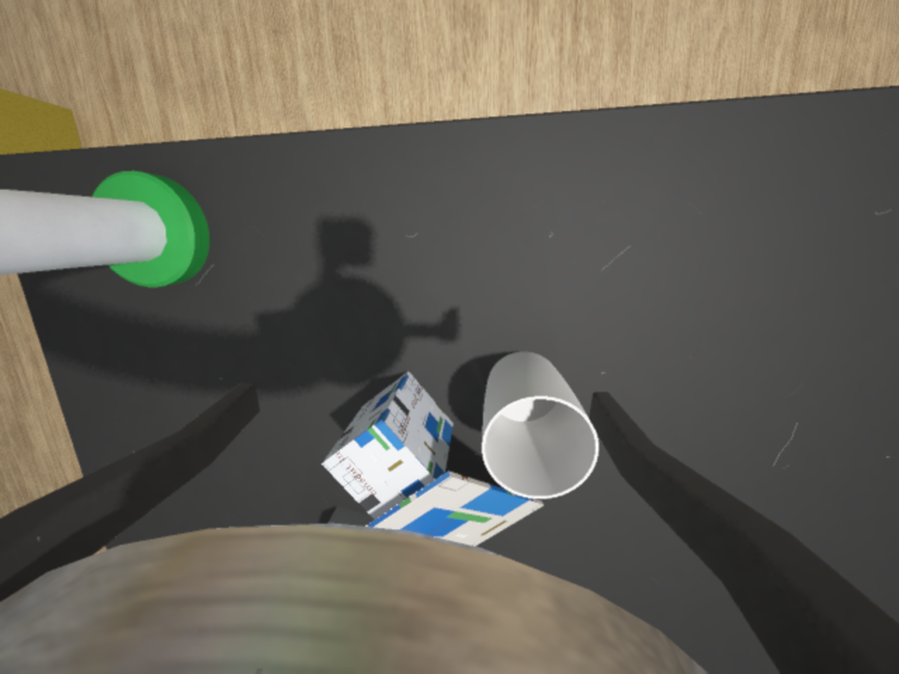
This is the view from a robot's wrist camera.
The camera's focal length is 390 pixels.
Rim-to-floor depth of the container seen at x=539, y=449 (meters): 0.095
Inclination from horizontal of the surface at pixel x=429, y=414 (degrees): 90
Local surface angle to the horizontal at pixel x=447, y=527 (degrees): 40
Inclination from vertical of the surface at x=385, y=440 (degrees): 90
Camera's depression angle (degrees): 74
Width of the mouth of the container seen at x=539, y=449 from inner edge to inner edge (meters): 0.066
